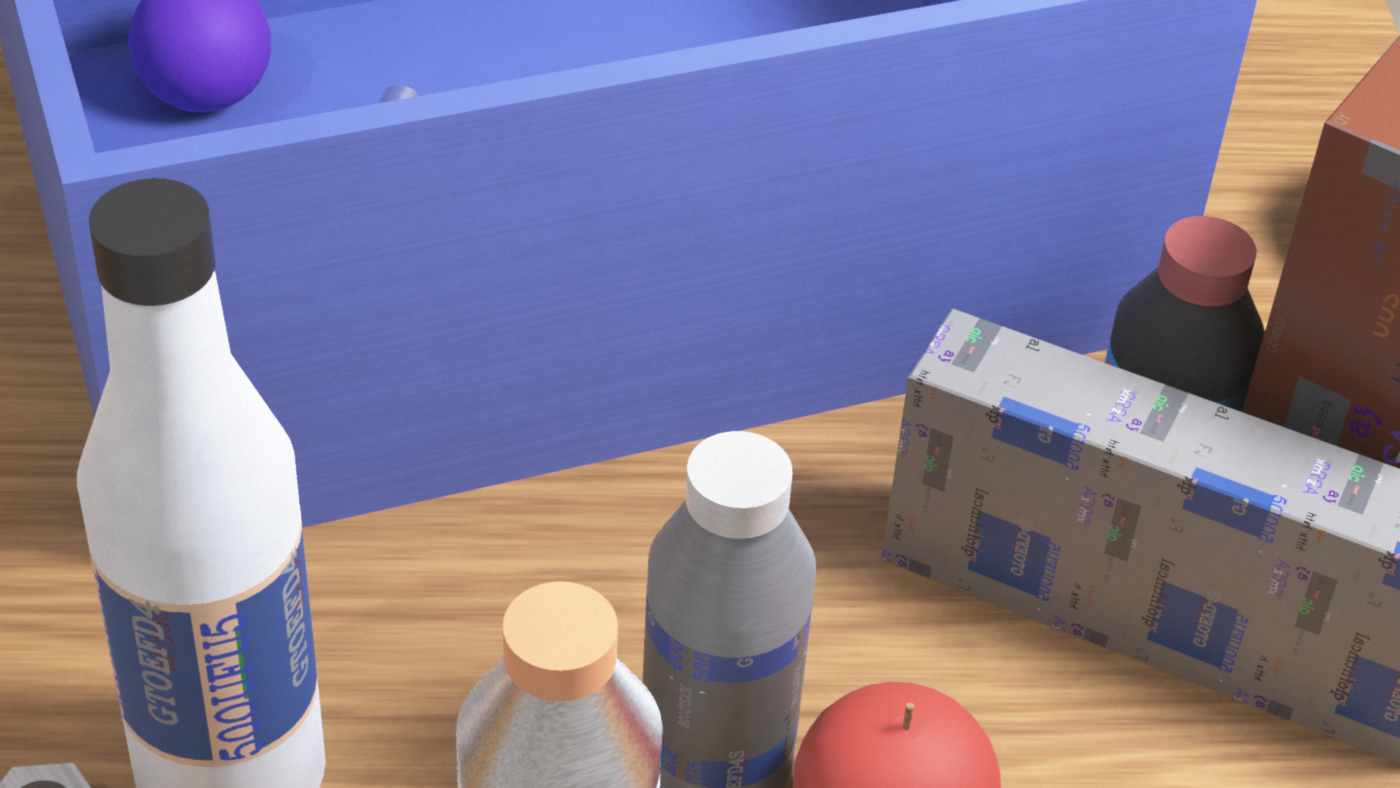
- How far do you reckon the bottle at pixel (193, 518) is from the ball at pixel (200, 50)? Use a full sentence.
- The distance separating the bottle at pixel (193, 518) and the ball at pixel (200, 50) is roughly 0.358 m.
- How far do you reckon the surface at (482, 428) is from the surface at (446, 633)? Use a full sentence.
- The distance separating the surface at (482, 428) and the surface at (446, 633) is roughly 0.074 m.
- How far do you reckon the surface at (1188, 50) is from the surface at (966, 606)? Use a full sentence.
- The distance separating the surface at (1188, 50) and the surface at (966, 606) is roughly 0.205 m.
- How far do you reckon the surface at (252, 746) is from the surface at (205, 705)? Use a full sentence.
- The distance separating the surface at (252, 746) and the surface at (205, 705) is roughly 0.026 m.
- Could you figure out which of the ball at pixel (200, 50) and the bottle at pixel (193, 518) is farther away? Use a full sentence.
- In terms of distance to the camera, between the ball at pixel (200, 50) and the bottle at pixel (193, 518) the larger belongs to the ball.
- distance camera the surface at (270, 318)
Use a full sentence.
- The estimated depth of the surface at (270, 318) from the camera is 0.788 m.
